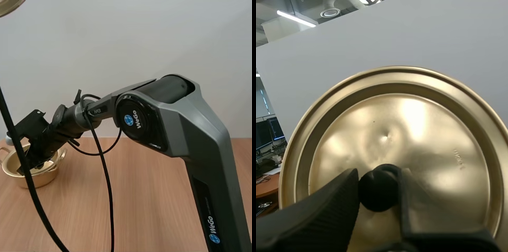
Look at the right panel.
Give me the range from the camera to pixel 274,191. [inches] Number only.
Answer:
81.9
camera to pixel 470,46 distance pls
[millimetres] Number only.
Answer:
455
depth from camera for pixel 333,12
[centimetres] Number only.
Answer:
367.1
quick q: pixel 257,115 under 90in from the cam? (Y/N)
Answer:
N.
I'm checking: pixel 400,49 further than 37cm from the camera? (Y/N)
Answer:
Y.
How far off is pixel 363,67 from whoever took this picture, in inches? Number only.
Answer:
21.0
